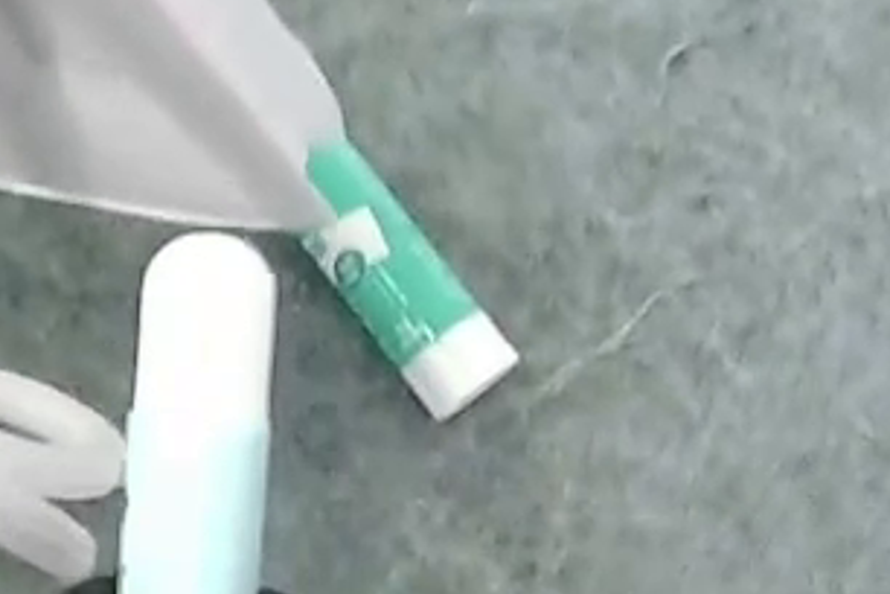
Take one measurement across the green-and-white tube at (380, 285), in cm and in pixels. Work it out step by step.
Physical size ≈ 2.0 cm
Edge pixels: (350, 309), (430, 246)
Size in pixels = √((430 - 350)² + (309 - 246)²) = 102 px
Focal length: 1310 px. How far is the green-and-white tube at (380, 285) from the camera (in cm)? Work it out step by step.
Depth = focal length × physical size / size in pixels = 1310 × 2.0 / 102 = 25.7 cm
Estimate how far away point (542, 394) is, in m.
0.27
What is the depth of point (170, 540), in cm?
12.6
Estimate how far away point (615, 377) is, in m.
0.27
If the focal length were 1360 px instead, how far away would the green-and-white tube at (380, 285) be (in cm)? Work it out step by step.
Depth = focal length × physical size / size in pixels = 1360 × 2.0 / 102 = 26.7 cm
